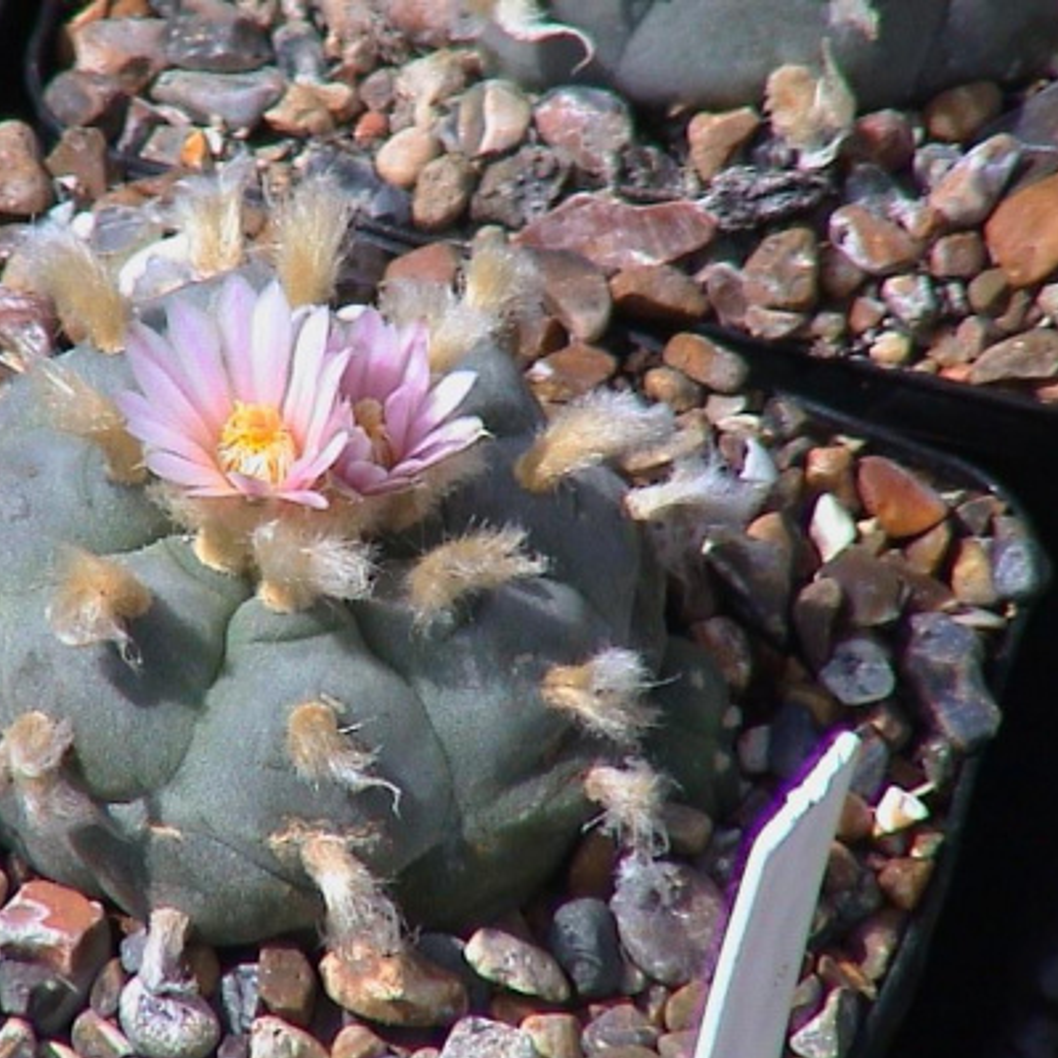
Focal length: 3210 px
* **depth to the white woolly tuft at pixel 592,436:** 31.3 centimetres
* **the pink flower at pixel 239,396 depth value:** 30.2 centimetres
* **larger camera distance the spot at 942,83 or the gray-green cactus body at pixel 253,669:** The spot at 942,83
* **the spot at 173,865 camera depth:** 31.2 centimetres
* **the lophophora williamsii at pixel 300,603 z distance from camera:** 30.1 centimetres
* **the pink flower at pixel 239,396 to the white woolly tuft at pixel 592,436 straight line:** 3.6 centimetres
